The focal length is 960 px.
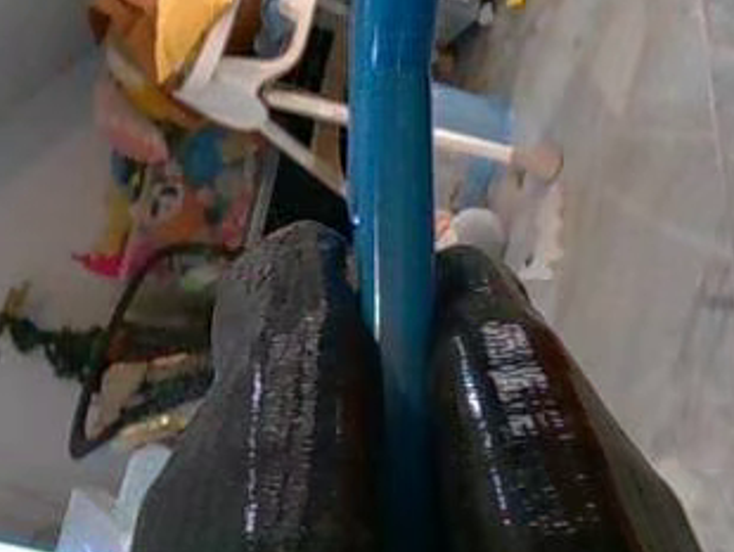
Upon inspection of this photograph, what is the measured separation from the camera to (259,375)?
0.071m

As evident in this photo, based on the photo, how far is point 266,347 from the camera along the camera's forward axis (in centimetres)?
7.3

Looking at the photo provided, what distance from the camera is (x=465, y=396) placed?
7.0 cm

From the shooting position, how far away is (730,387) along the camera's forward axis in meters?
1.220

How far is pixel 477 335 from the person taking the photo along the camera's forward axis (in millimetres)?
72

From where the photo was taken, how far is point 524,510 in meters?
0.061

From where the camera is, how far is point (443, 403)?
0.235 ft

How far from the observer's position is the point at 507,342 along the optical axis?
0.235 feet
